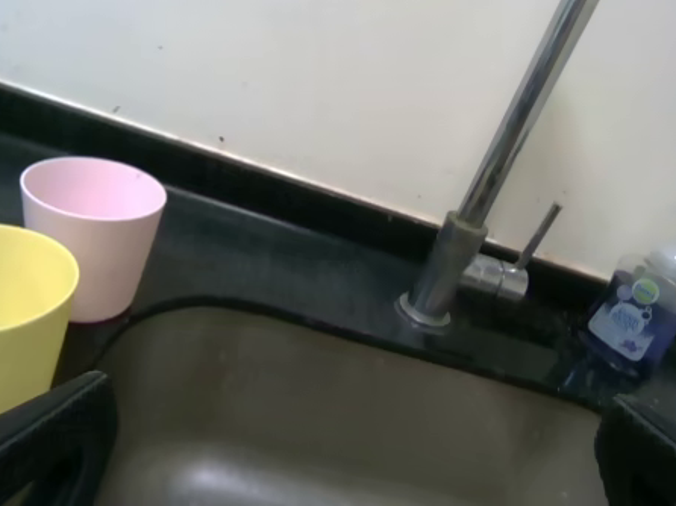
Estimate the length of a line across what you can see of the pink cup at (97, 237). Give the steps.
True span ~ 10.5 cm
Endpoints: (90, 158), (106, 318)
Span in the image = sqrt((106 - 90)**2 + (318 - 158)**2) = 161 px
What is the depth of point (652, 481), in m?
0.080
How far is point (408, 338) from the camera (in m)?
0.398
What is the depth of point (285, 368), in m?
0.389
